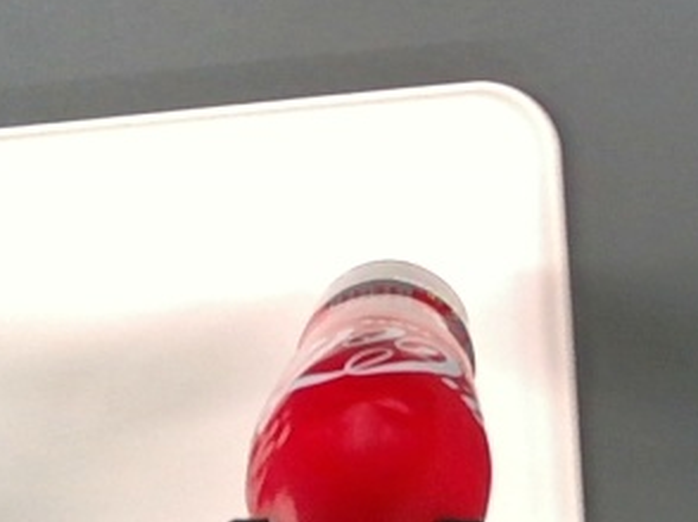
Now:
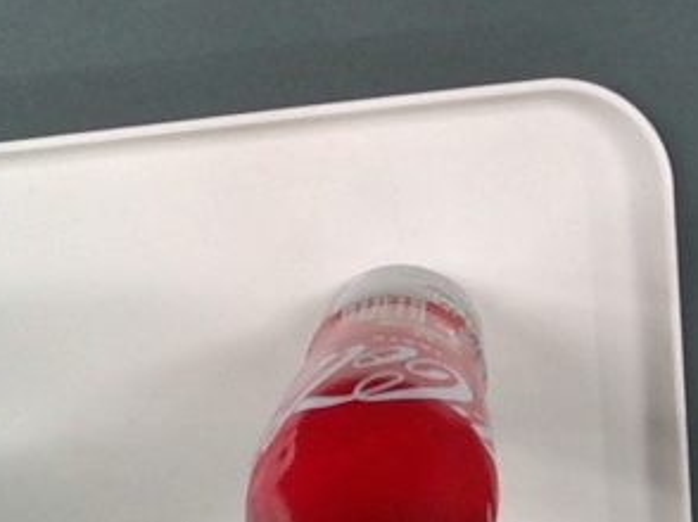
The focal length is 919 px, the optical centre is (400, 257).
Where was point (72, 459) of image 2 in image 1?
[150, 334]
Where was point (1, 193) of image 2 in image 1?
[110, 151]
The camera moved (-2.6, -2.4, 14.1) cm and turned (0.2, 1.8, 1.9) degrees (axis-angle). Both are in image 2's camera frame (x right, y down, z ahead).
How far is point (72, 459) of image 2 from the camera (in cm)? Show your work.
Match in image 1: (150, 334)
Lens distortion: small
Corrected for the turn = (150, 334) rotated by (-0.2, -1.8, -1.9) degrees = (121, 347)
Shift in y = 347 - 459 = -112 px
Pixels from centre = 347 - 257 = 90 px
Depth = (focal length × move down - pixels from centre × move ahead) / shift = (919 × (-2.4) - 90 × 14.1) / (-112) = (-2205.6 - 1269) / (-112) = -3474.6 / (-112) = 31.0 cm
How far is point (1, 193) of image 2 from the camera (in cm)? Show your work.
Match in image 1: (110, 151)
Lens distortion: small
Corrected for the turn = (110, 151) rotated by (-0.2, -1.8, -1.9) degrees = (75, 163)
Shift in x = 75 - 1 = 74 px
Pixels from centre = 75 - 400 = -325 px
Depth = (focal length × move right - pixels from centre × move ahead) / shift = (919 × (-2.6) - (-325) × 14.1) / 74 = (-2389.4 - (-4582.5)) / 74 = 2193.1 / 74 = 29.6 cm
